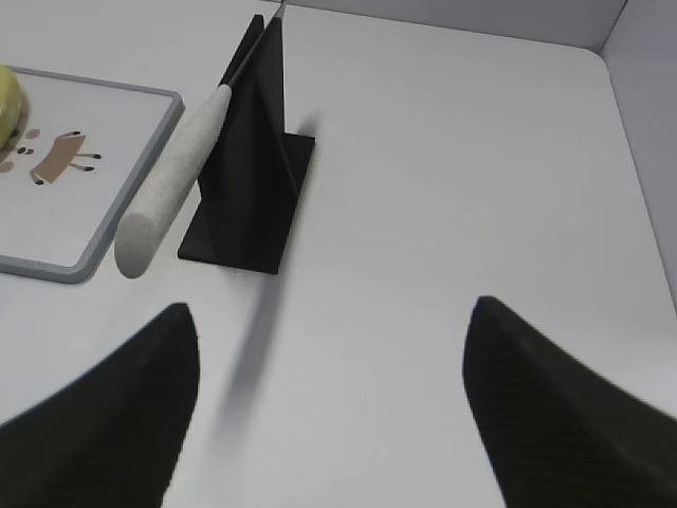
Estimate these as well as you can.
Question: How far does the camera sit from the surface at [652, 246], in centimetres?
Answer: Roughly 44.6cm.

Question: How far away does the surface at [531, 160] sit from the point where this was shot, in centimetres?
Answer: Roughly 50.3cm.

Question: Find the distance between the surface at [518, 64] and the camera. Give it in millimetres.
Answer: Roughly 602mm.

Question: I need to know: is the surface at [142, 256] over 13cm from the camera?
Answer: Yep.

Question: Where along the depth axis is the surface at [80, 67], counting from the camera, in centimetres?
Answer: Roughly 54.3cm.

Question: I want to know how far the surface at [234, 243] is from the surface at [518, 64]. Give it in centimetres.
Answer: Roughly 41.1cm.

